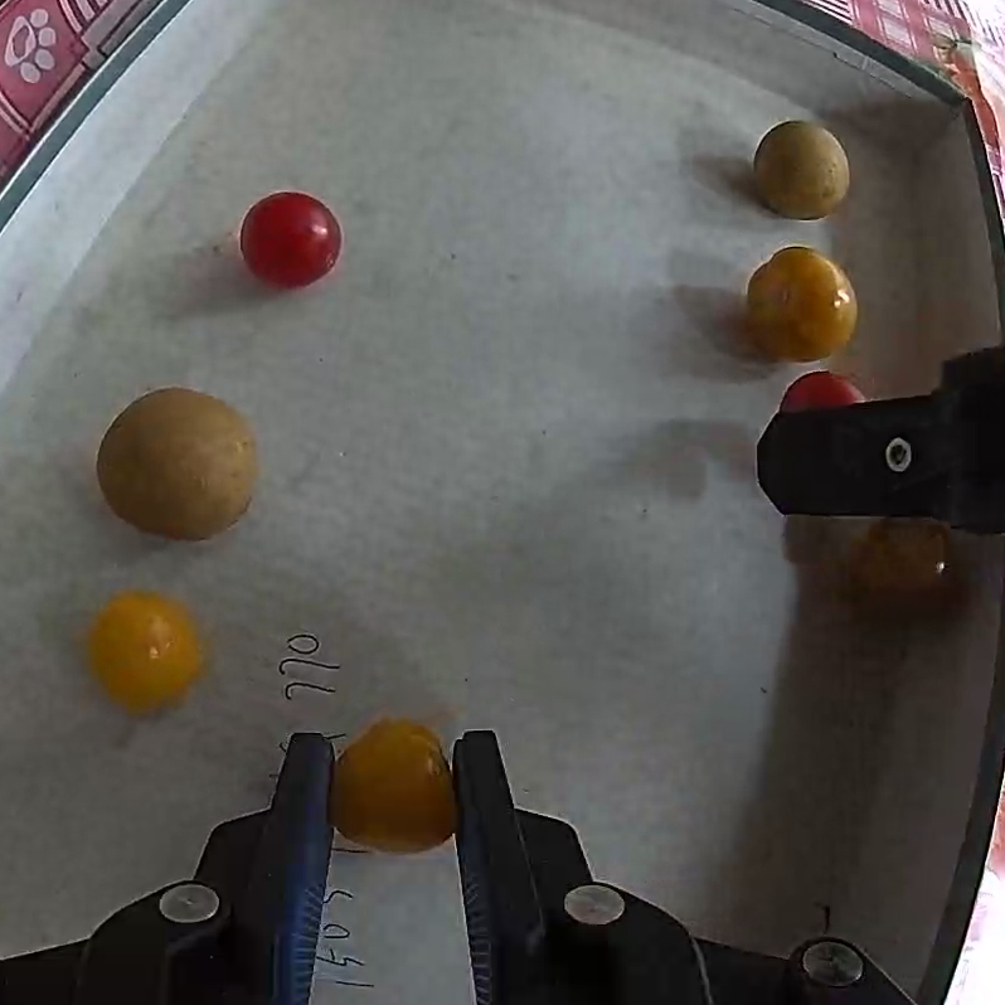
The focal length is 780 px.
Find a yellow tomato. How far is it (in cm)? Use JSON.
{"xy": [394, 786], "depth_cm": 11.3}
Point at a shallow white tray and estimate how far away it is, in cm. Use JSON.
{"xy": [86, 226], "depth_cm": 15.6}
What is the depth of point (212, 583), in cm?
13.8
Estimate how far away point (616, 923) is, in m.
0.073
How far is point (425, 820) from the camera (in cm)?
11.2
